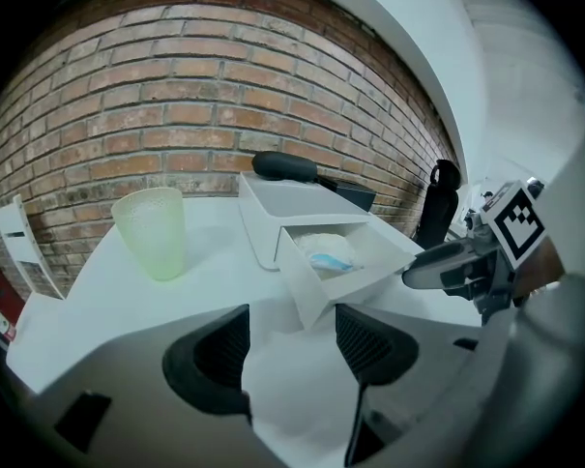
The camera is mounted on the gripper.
- From this vantage point, how far off is the open white box at (306, 285)?
- 105 mm
- Work out how far the open white box at (306, 285) is from the table at (202, 279).
- 135 mm
- Q: distance between the spot at (395, 183) and the spot at (406, 168)?
- 119 mm
- From where this photo was taken, how far away is the table at (202, 279)?
- 159 mm
- which is deeper the spot at (201, 290) or the spot at (406, 168)
- the spot at (406, 168)
- From the camera's point of view, is the spot at (183, 294) more than 80 mm away? (Y/N)
- Y
- What's the 3D distance the spot at (201, 290) to the spot at (183, 294)?
- 22 mm
